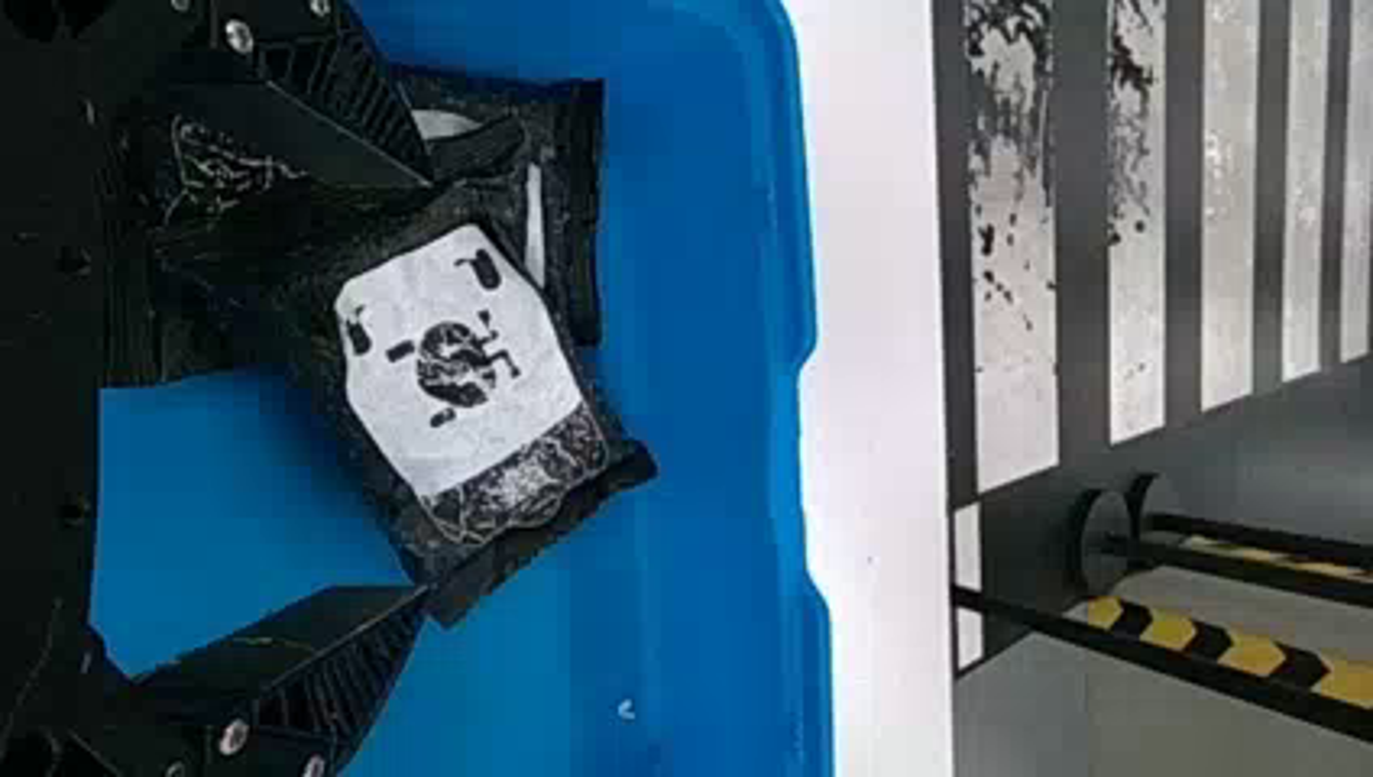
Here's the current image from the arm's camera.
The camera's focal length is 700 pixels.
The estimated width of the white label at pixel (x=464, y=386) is 5.9 cm.
